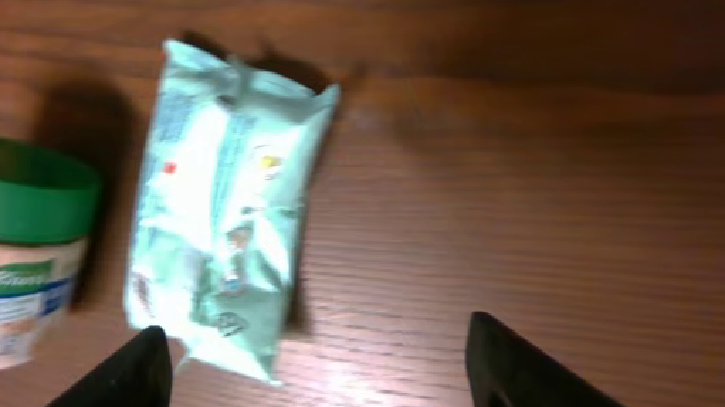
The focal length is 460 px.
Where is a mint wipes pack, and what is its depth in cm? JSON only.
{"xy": [240, 119], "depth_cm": 17.0}
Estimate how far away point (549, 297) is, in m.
0.171
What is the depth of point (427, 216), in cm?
18.1
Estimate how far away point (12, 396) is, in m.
0.249
